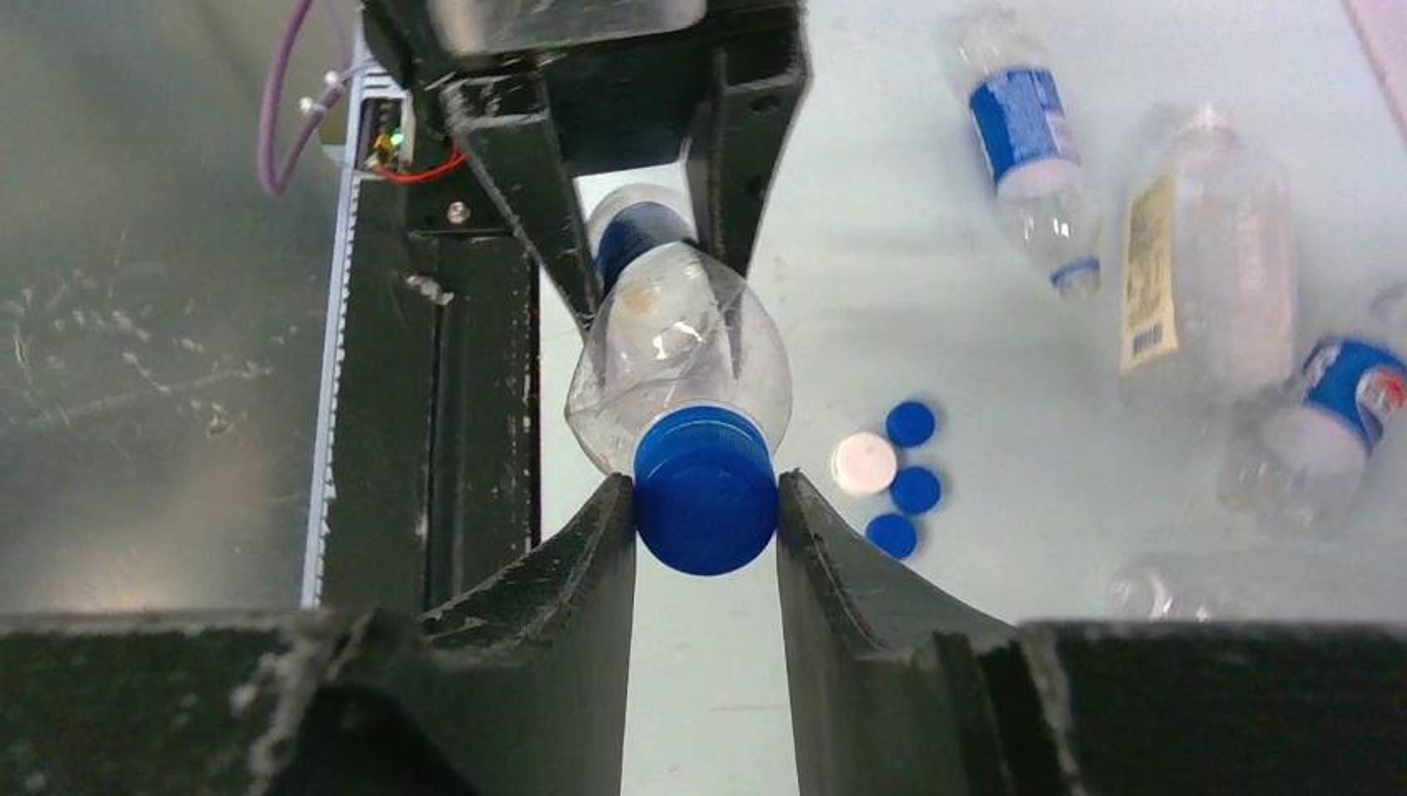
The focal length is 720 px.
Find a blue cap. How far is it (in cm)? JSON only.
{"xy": [704, 481], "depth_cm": 13.9}
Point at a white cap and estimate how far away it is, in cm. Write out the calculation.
Location: (865, 463)
Edges: (864, 431), (864, 496)
Apparent size = 496 - 431 = 65 px
True size ~ 4.1 cm
Distance from the camera = focal length * true size / apparent size = 720 * 4.1 / 65 = 45.4 cm
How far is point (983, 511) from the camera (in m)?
0.46
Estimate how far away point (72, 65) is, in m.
0.50
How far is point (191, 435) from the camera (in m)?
0.43
